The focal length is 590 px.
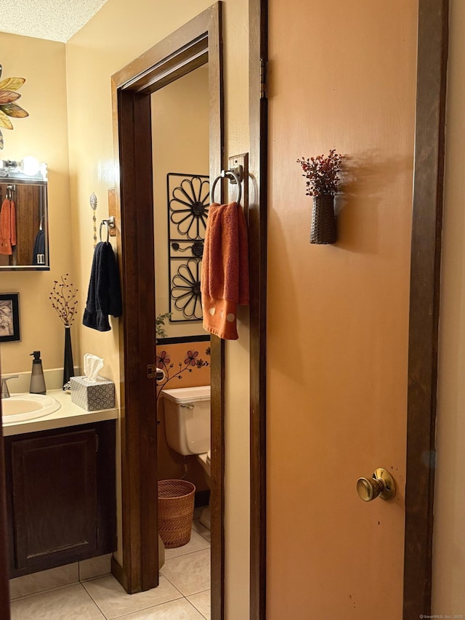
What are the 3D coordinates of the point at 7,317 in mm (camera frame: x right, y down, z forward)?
(-1147, 37, 3014)

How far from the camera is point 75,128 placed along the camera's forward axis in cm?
303

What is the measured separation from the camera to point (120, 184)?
2.55 meters

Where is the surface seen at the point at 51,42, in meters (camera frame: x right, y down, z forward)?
(-0.93, -1.37, 3.04)

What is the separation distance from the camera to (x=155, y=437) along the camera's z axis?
275 cm

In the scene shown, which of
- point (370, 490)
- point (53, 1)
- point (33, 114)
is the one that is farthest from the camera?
point (33, 114)

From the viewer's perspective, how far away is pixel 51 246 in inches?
123

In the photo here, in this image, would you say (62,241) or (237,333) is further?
(62,241)

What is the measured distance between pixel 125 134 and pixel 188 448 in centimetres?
175

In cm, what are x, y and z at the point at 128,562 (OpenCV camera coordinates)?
(-48, 116, 271)

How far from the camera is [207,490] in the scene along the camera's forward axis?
3.63m

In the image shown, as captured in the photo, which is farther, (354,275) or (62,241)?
(62,241)

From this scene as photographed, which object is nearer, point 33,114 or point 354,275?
point 354,275

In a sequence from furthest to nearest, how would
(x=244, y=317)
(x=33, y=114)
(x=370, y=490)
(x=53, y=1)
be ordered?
(x=33, y=114), (x=53, y=1), (x=244, y=317), (x=370, y=490)

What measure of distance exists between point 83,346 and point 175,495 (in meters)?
0.97

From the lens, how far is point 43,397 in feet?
9.48

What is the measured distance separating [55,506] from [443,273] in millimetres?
2155

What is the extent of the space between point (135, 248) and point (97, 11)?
1093mm

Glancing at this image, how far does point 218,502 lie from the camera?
1.92m

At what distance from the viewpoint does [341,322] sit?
1.39m

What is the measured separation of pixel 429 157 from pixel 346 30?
41cm

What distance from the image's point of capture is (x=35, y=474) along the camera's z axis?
8.52 ft

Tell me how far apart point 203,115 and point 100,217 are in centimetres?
104
